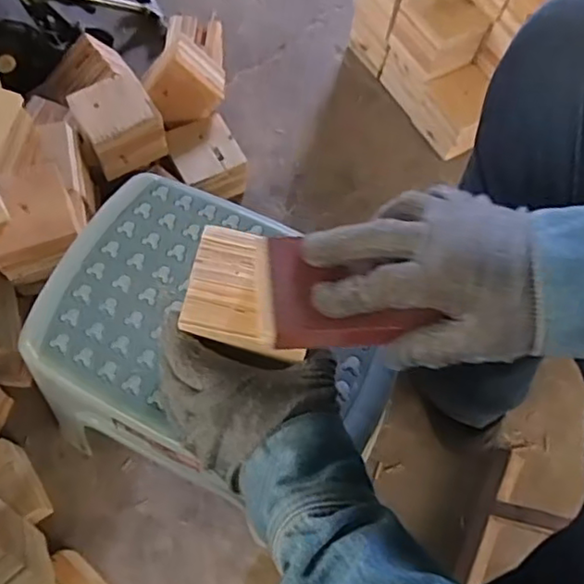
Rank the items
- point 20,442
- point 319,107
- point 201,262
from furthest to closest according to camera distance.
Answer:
point 319,107
point 20,442
point 201,262

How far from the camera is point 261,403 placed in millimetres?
423

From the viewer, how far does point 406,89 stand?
39.56 inches

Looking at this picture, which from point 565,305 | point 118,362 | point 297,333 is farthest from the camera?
point 118,362

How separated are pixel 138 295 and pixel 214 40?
0.579 metres

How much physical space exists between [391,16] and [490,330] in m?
0.726

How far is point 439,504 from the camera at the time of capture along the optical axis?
0.782m

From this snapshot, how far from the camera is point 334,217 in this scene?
3.081ft

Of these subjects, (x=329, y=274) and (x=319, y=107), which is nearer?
(x=329, y=274)

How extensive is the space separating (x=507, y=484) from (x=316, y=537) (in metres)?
0.494

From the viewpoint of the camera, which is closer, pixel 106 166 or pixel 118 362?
pixel 118 362

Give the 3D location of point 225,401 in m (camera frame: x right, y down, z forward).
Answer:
(-0.046, 0.075, 0.425)

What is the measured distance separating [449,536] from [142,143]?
2.086ft

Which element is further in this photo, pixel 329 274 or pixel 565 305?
pixel 329 274

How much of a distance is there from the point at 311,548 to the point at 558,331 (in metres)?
0.190

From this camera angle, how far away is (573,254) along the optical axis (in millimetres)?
357

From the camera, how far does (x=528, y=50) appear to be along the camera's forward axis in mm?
485

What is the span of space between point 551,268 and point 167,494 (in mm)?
580

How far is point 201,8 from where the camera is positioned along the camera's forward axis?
1.165 m

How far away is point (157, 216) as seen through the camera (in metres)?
0.571

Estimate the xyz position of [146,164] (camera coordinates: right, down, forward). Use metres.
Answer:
(-0.201, -0.175, 0.857)

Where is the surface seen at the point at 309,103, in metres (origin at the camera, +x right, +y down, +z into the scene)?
(0.027, -0.307, 1.033)

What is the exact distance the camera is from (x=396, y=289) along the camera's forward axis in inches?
14.91
